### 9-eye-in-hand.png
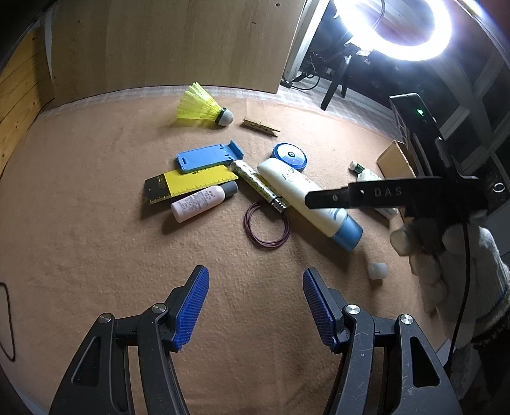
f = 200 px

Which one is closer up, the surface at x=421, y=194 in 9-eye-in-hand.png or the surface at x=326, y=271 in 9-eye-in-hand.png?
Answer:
The surface at x=421, y=194 in 9-eye-in-hand.png, by the look of it.
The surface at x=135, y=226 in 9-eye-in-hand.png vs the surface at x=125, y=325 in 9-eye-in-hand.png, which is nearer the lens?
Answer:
Looks like the surface at x=125, y=325 in 9-eye-in-hand.png.
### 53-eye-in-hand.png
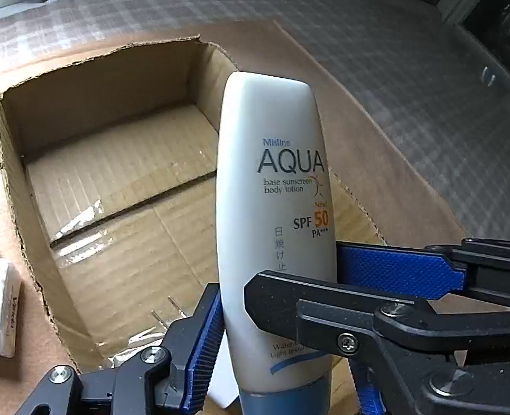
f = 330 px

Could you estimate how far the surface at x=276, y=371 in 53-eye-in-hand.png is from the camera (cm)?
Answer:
Approximately 10.4 centimetres.
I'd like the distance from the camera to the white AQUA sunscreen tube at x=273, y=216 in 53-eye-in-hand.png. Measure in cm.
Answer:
Around 10.3 centimetres.
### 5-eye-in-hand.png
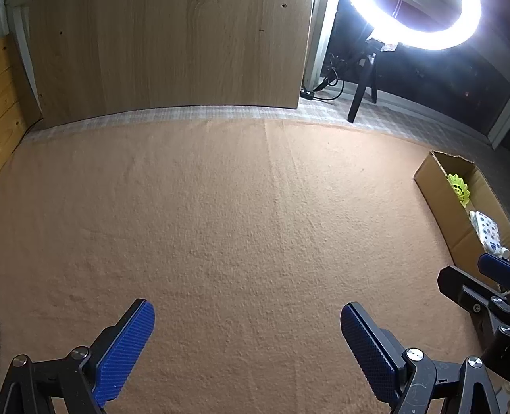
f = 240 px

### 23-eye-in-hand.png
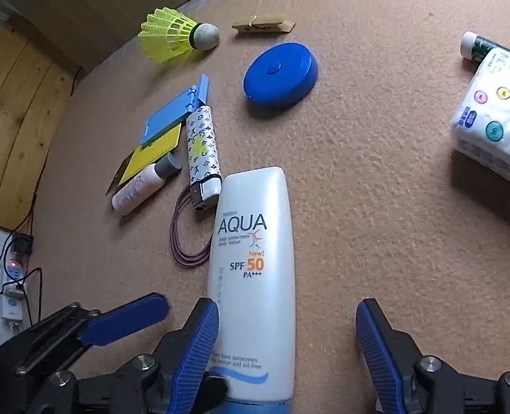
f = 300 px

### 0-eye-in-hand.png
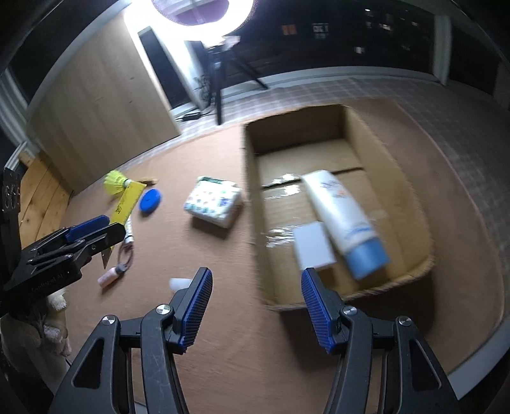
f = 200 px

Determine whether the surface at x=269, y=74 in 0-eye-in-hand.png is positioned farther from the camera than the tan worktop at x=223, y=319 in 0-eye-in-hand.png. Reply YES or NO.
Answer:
YES
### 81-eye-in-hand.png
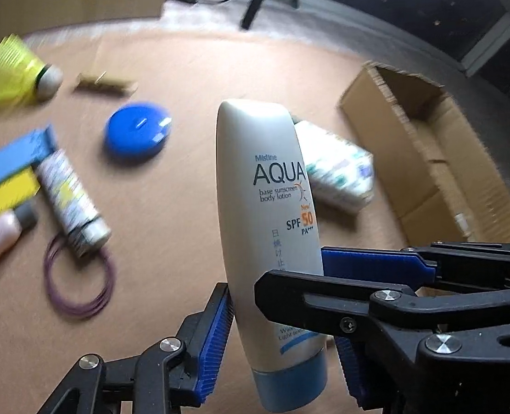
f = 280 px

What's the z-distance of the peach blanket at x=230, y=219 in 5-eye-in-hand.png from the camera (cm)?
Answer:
That's 27.6 centimetres.
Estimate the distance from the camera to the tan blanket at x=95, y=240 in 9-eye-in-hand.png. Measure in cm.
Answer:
Its depth is about 15.5 centimetres.
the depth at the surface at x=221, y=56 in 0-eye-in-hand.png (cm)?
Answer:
The surface at x=221, y=56 in 0-eye-in-hand.png sits about 32.7 centimetres away.
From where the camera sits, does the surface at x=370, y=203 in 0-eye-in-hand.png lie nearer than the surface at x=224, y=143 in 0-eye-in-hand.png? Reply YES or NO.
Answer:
YES
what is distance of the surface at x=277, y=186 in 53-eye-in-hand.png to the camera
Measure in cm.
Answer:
I'd estimate 10.3 centimetres.
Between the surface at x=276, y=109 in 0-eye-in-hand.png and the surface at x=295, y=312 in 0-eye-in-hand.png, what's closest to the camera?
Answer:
The surface at x=295, y=312 in 0-eye-in-hand.png is nearer.
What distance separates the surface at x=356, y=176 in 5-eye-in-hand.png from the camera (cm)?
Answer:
It's roughly 34.9 centimetres from the lens.
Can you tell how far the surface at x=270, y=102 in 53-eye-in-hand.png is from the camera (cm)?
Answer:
I'd estimate 10.5 centimetres.
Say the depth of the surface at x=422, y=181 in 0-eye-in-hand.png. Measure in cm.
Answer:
I'd estimate 21.8 centimetres.
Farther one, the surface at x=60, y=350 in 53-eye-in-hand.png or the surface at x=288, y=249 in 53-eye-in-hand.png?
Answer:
Farther: the surface at x=60, y=350 in 53-eye-in-hand.png
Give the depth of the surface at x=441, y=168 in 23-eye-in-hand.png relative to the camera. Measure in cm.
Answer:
I'd say 11.8 centimetres.
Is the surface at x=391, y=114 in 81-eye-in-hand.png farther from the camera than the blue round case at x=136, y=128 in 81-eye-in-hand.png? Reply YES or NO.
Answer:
YES
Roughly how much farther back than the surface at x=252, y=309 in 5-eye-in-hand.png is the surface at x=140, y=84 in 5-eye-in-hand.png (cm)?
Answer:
Approximately 16.8 centimetres.
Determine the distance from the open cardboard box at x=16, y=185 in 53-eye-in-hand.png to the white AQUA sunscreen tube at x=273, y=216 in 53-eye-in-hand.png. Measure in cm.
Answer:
I'd say 15.1 centimetres.
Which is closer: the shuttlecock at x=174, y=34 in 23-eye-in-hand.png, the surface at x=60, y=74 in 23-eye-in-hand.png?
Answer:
The shuttlecock at x=174, y=34 in 23-eye-in-hand.png is closer.
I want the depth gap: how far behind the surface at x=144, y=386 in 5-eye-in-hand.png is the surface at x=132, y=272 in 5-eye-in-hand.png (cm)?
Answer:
The gap is 6.7 centimetres.
